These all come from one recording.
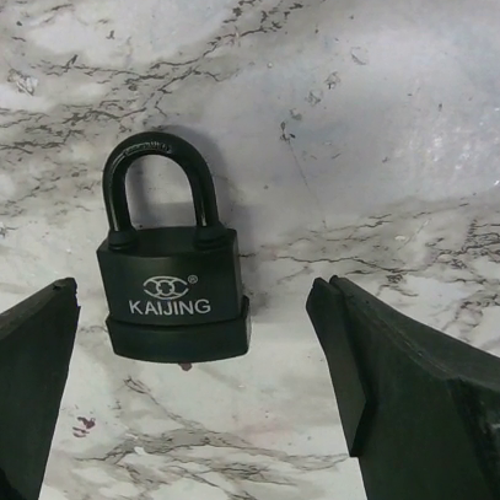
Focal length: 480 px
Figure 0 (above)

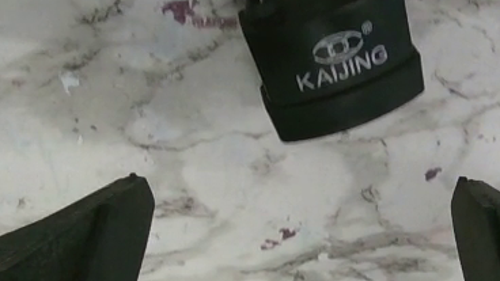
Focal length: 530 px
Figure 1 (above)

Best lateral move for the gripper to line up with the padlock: right.
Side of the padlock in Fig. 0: left.
